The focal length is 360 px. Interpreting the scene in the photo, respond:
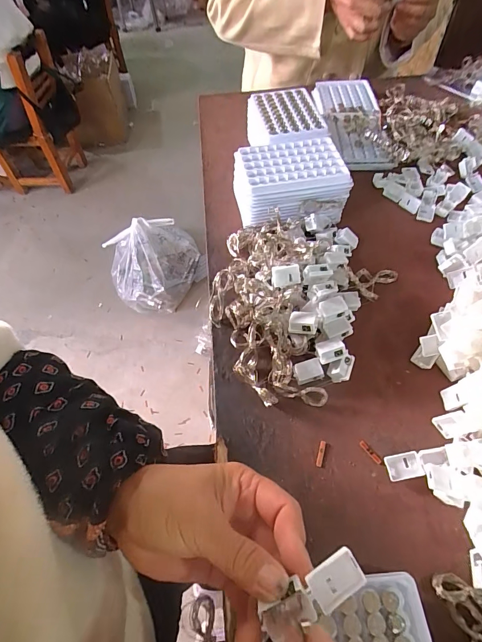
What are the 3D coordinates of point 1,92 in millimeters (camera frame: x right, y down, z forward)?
(-870, -831, 1307)

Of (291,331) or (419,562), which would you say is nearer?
(419,562)

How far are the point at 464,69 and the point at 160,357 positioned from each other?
3.510 ft

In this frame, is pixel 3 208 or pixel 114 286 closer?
pixel 114 286

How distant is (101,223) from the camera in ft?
4.643

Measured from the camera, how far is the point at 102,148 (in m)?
1.878

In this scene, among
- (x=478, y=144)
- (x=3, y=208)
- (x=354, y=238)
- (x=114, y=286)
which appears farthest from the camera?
(x=3, y=208)

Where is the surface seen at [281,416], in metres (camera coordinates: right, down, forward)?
(0.037, 0.090, 0.336)

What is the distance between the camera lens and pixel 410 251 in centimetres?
44.3

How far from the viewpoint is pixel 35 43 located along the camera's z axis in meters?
1.320

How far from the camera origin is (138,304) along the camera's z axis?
126.0cm

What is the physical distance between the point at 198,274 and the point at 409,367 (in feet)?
3.412

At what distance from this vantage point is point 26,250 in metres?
1.520

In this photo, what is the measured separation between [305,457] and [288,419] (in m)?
0.037

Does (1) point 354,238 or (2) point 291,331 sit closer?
(2) point 291,331

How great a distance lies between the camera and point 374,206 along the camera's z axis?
0.501m

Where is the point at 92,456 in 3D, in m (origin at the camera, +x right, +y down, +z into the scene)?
(-0.099, 0.090, 0.239)

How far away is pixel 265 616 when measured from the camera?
0.592 feet

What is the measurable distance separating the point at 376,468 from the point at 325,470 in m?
0.044

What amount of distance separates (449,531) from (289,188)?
1.200 ft

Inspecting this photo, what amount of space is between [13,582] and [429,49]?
4.792ft

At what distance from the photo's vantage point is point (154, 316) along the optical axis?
126.3cm

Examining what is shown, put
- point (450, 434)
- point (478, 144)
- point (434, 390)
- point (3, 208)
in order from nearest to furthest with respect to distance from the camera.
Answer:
point (450, 434), point (434, 390), point (478, 144), point (3, 208)
